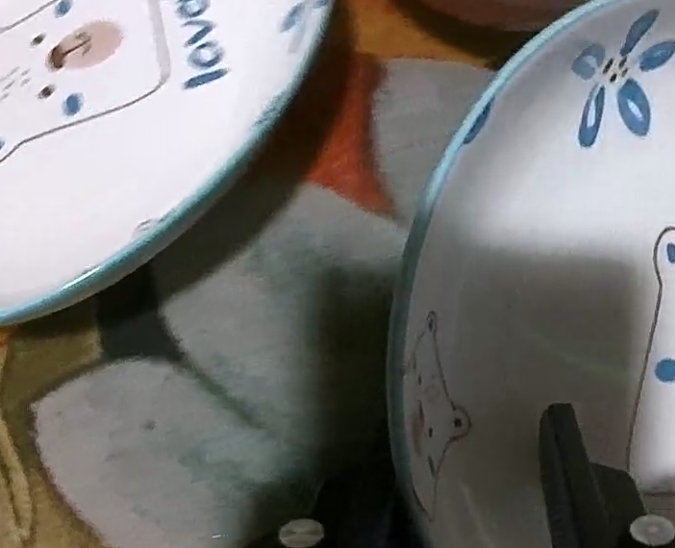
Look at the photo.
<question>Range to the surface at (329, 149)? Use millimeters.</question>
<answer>The surface at (329, 149) has a depth from the camera of 173 mm.</answer>
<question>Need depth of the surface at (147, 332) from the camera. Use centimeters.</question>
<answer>The surface at (147, 332) appears at a camera distance of 15.6 cm.</answer>
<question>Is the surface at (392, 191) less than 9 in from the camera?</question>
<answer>Yes</answer>
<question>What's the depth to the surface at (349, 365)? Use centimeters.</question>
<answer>Along the camera's viewing axis, the surface at (349, 365) is 15.4 cm out.</answer>
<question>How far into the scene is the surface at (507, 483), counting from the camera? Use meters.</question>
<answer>The surface at (507, 483) lies at roughly 0.116 m from the camera.</answer>
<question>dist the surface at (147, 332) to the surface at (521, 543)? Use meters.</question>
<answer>Going straight from the surface at (147, 332) to the surface at (521, 543) covers 0.108 m.</answer>
